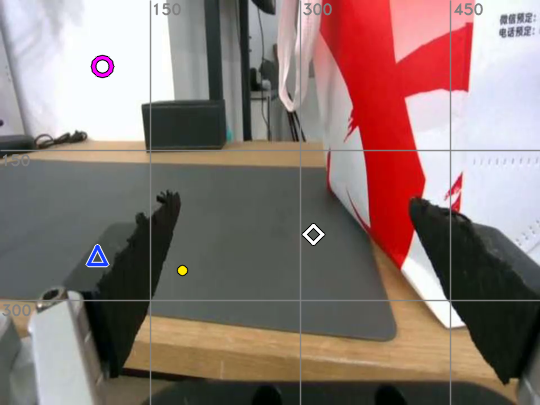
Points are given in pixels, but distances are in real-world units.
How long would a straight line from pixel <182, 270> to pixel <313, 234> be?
0.15 meters

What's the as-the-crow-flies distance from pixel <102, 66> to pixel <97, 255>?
0.96 meters

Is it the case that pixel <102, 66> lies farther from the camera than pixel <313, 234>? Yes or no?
Yes

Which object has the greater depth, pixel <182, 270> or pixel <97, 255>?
Pixel <182, 270>

